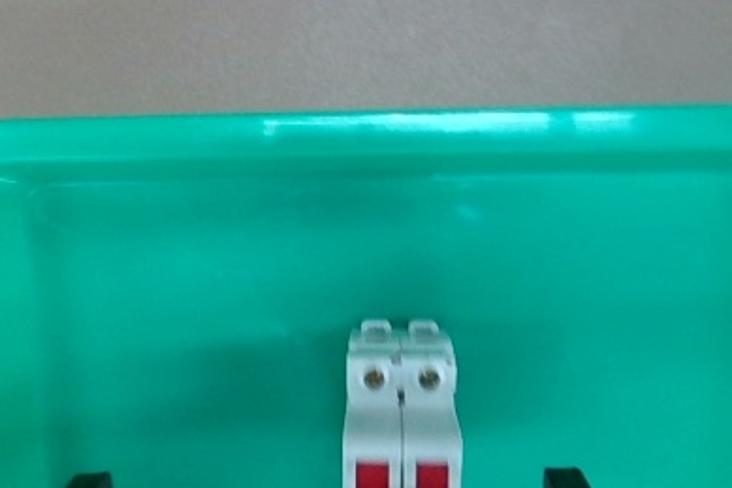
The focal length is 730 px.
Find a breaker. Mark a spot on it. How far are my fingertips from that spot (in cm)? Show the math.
Where the fingertips would meet: at (329, 483), depth ≈ 16.4 cm
Breaker: at (403, 471), depth ≈ 21.5 cm
Ahead = object depth - fingertip depth = 21.5 - 16.4 = 5.1 cm
Right of the fingertips ≈ 1.9 cm
Down from the fingertips ≈ 1.5 cm
Total distance = √(ahead² + right² + down²) = √(5.1² + 1.9² + 1.5²) = 5.6 cm
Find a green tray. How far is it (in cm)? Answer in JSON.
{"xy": [147, 274], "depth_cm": 27.4}
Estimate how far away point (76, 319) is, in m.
0.277
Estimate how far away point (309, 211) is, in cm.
27.0
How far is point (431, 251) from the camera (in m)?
0.272
